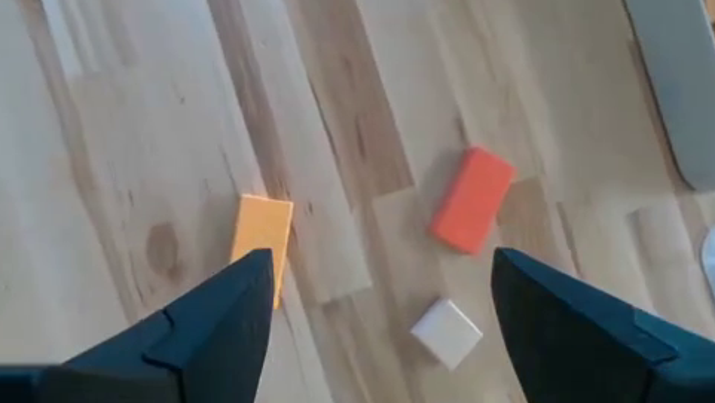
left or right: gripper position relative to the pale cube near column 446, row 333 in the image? Left
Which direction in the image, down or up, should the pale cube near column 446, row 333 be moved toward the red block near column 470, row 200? Up
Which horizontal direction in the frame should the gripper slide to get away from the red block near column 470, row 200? Left
